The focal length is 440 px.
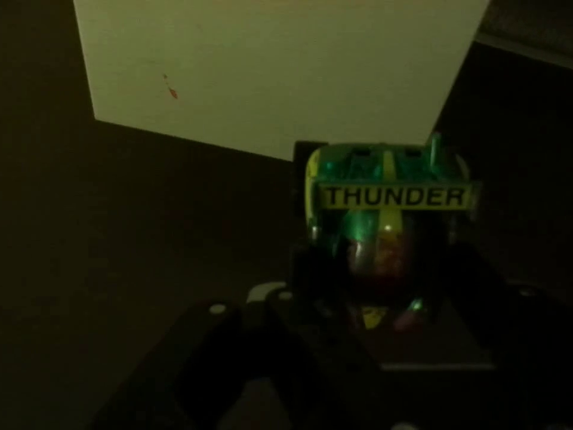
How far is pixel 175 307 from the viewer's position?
360 mm

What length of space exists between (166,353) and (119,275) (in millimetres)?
291

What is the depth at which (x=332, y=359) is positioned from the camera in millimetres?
89

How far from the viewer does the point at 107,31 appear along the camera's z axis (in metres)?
0.306

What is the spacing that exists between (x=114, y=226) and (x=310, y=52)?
9.25 inches

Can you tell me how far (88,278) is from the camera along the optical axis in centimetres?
36.0

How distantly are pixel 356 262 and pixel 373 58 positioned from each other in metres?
0.191

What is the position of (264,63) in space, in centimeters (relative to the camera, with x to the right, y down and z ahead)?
(-1.5, -10.5, 30.5)

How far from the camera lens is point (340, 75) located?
303mm

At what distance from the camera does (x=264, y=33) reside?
291 mm

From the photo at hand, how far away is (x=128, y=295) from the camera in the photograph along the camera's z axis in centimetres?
35.6

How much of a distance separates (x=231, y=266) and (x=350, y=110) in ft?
0.576

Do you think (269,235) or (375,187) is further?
(269,235)

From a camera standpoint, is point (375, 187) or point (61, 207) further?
point (61, 207)

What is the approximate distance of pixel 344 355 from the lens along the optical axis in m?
0.090

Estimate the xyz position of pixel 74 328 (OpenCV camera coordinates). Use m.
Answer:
(-0.156, 0.084, 0.328)

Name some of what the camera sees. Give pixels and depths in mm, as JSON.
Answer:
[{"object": "table", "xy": [274, 71], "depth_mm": 309}, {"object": "small green car", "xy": [388, 197], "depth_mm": 140}]

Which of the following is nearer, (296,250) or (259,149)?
(296,250)
